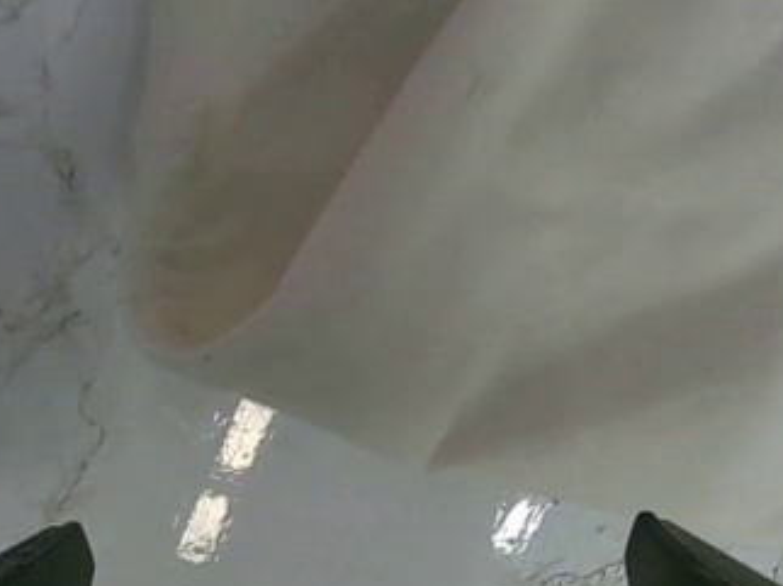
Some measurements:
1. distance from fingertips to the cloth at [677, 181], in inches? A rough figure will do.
3 inches.
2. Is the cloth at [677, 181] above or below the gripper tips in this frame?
Above.
